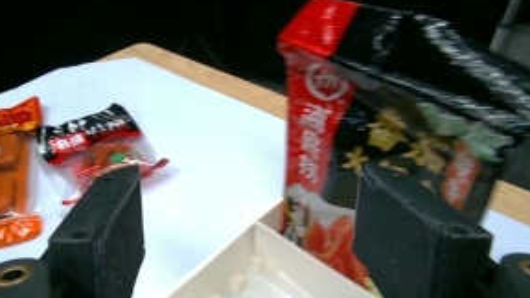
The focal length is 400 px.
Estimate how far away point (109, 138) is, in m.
0.474
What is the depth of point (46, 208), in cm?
41.0
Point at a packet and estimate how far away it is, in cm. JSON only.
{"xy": [411, 103], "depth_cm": 18.6}
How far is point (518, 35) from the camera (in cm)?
135.3
